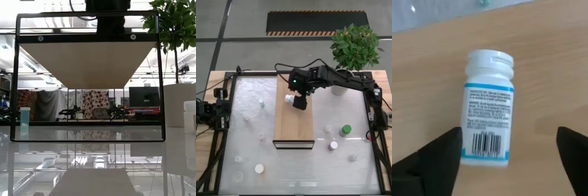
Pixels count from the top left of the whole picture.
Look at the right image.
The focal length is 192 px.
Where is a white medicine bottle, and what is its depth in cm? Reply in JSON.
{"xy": [487, 106], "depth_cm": 12.4}
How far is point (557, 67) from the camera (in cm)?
18.4
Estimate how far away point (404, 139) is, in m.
0.172
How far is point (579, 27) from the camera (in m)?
0.188
